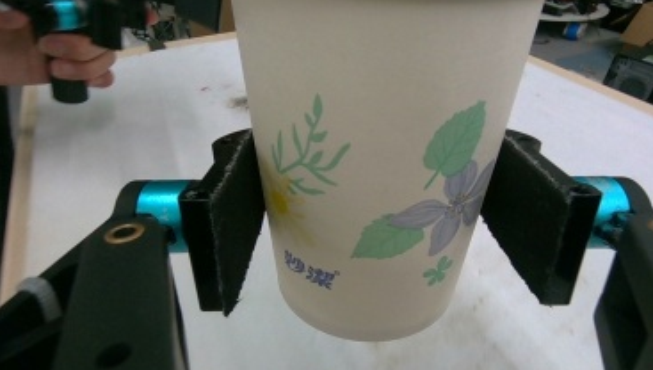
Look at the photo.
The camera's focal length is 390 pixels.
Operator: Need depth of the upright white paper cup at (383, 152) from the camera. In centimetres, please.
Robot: 7.0 cm
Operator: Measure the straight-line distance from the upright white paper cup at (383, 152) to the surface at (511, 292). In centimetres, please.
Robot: 17.4 cm
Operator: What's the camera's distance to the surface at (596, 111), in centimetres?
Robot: 36.2 cm
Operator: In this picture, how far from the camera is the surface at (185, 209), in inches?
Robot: 2.7 in
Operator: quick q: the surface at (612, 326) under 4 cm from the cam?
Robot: no
